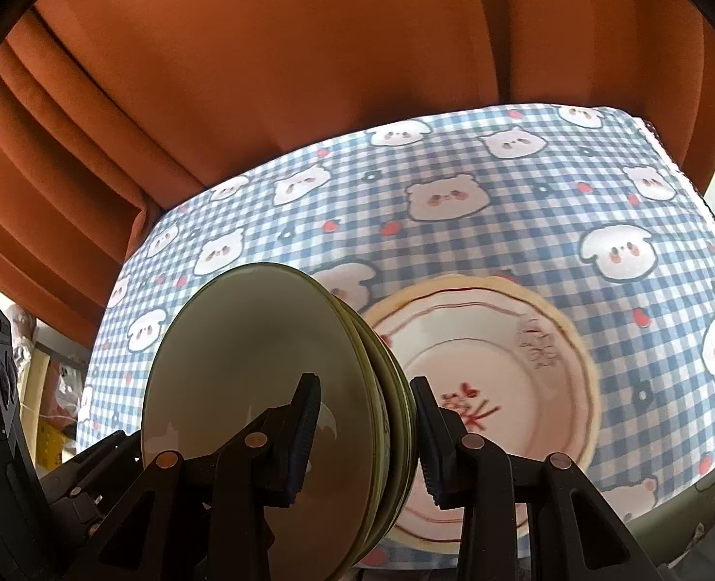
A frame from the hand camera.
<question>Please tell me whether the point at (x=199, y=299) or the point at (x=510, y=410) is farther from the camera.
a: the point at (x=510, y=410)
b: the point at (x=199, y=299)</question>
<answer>a</answer>
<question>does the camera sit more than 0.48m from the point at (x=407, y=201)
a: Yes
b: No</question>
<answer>b</answer>
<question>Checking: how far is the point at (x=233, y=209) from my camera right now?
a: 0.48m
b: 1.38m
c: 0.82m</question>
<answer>a</answer>
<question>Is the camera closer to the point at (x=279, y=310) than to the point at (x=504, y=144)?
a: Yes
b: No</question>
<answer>a</answer>
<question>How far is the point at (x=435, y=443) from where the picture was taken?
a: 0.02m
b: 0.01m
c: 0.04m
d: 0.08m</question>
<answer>d</answer>
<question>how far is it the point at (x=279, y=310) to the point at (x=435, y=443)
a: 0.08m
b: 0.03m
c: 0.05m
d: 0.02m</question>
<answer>a</answer>
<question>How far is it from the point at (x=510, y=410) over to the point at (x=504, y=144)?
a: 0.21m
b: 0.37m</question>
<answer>b</answer>
